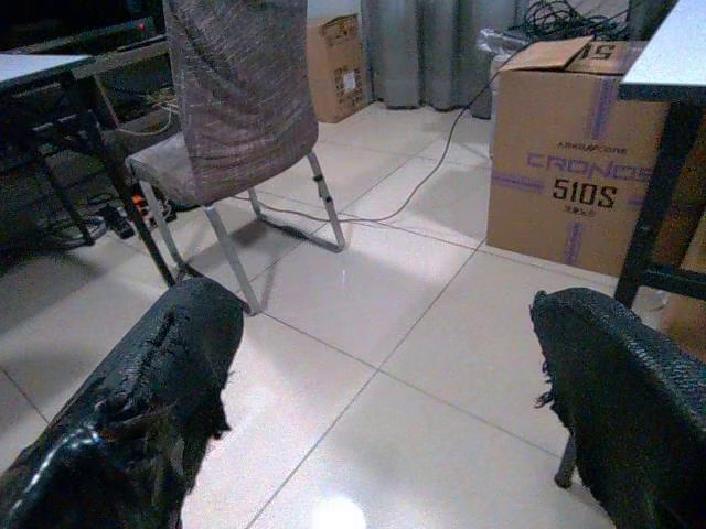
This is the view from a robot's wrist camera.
* **pixel (202,104) observed depth (cm):** 94.4
* **pixel (32,402) observed depth (cm):** 115.2
* **pixel (134,206) observed depth (cm):** 124.7
* **pixel (553,395) observed depth (cm):** 10.6
* **pixel (190,52) observed depth (cm):** 86.7
